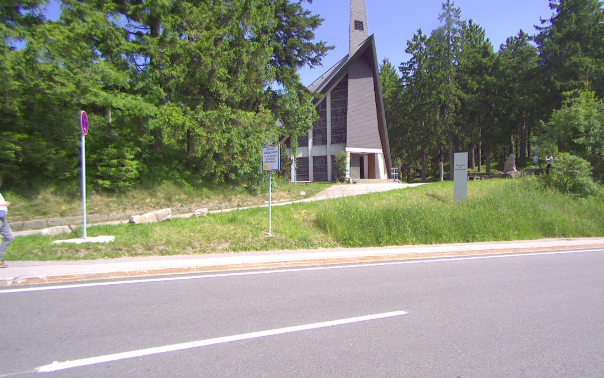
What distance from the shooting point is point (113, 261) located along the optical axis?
7.42m

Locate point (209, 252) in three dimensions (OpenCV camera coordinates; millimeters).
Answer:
(-2434, 1615, 9188)

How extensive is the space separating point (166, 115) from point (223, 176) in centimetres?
491

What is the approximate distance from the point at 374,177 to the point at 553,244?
20.3 metres

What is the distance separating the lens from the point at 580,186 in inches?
825

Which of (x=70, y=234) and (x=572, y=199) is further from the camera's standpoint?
(x=572, y=199)

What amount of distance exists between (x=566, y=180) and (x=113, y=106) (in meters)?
24.9

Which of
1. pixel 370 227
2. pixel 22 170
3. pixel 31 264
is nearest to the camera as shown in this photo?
pixel 31 264

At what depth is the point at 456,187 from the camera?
17.9 meters

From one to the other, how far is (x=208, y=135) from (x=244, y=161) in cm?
261

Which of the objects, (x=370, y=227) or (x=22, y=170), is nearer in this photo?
(x=370, y=227)

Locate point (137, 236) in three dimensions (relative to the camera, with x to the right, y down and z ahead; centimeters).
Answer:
(-440, 122, 936)

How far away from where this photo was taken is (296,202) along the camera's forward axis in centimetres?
1442

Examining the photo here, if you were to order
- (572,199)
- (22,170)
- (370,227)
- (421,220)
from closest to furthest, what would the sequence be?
(370,227), (421,220), (22,170), (572,199)

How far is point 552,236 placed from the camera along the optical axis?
15162 mm

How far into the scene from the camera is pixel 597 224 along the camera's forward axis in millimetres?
17773

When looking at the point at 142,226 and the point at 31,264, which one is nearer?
the point at 31,264

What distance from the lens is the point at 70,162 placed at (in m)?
15.3

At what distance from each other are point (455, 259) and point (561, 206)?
13.5m

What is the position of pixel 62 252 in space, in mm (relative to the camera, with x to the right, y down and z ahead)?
(-5679, 1454, 8319)

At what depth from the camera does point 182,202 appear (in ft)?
51.4

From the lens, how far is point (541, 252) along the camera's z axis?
10626 mm

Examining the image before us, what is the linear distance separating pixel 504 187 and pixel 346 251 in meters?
14.8
